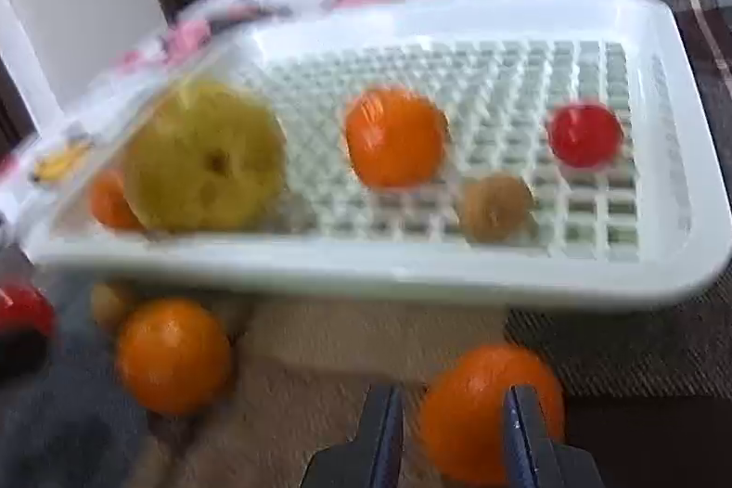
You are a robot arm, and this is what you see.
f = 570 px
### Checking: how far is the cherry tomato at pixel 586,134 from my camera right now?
around 21.9 cm

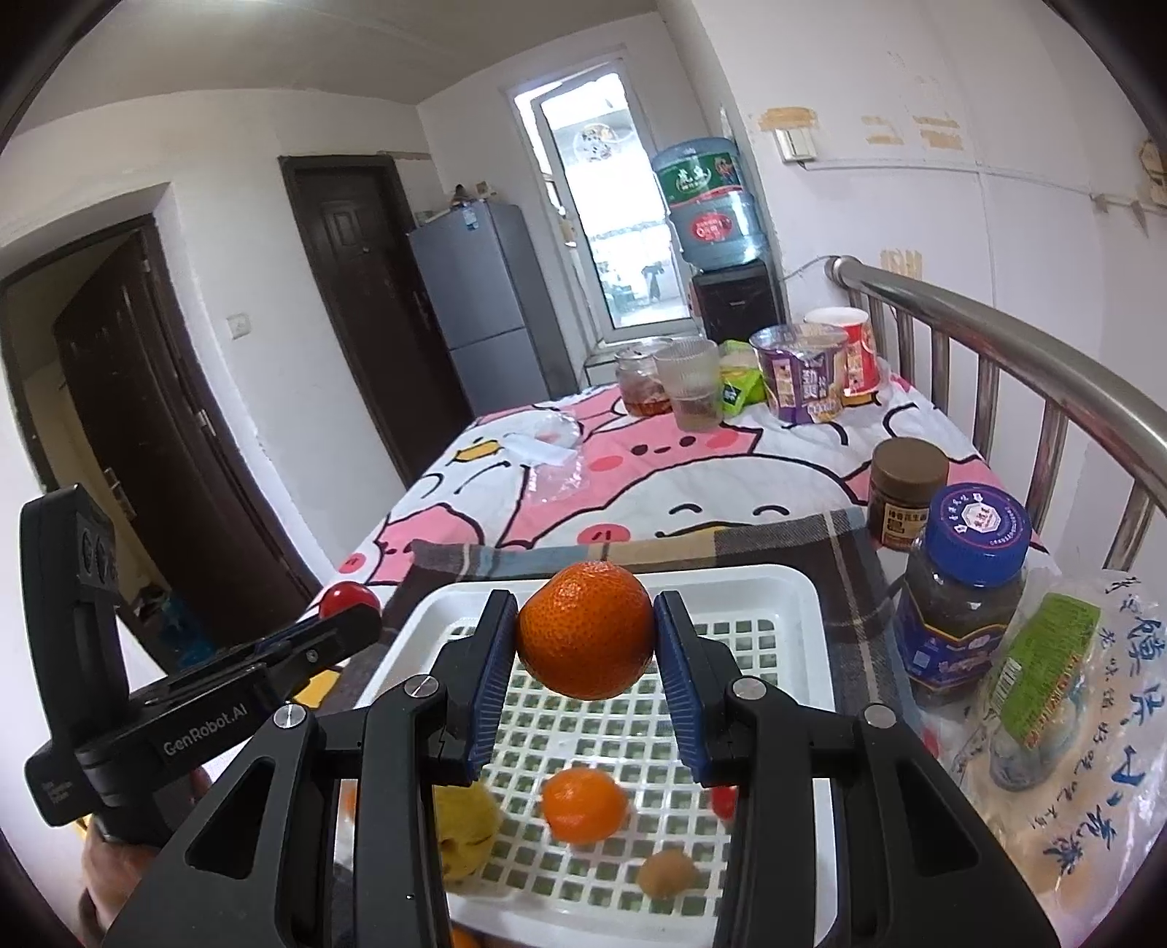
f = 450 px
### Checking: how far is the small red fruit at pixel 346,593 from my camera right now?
around 17.6 cm

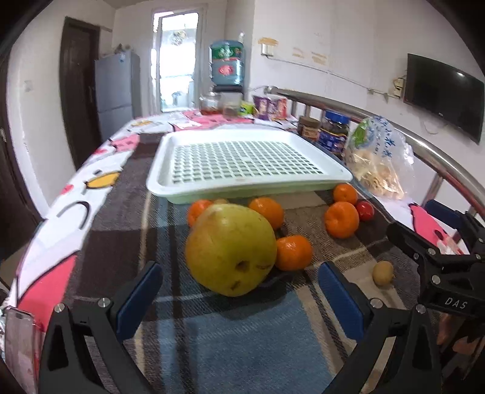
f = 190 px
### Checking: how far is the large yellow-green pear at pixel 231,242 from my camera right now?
around 11.9 cm

